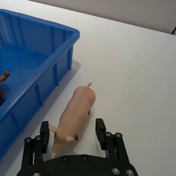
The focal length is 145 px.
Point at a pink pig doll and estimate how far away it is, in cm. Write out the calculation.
Location: (78, 108)
Edges: (51, 148), (93, 91)
Apparent size = √((93 - 51)² + (148 - 91)²) = 71 px
Real size ≈ 8.2 cm
Distance = focal length × real size / apparent size = 145 × 8.2 / 71 = 16.7 cm
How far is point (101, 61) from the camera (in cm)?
29.2
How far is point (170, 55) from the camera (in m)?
0.310
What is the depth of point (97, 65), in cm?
28.3
